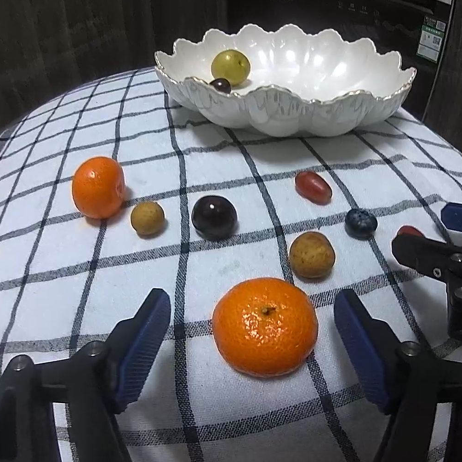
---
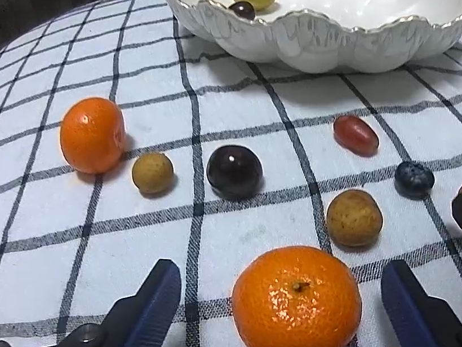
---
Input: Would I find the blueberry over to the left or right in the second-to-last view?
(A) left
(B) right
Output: B
